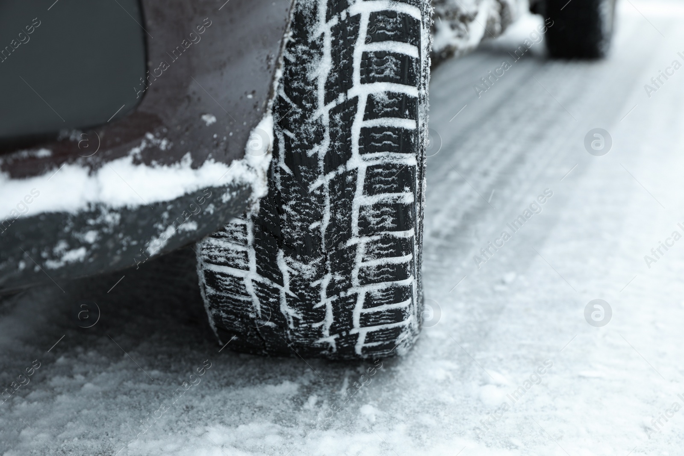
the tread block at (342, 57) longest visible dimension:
95 mm.
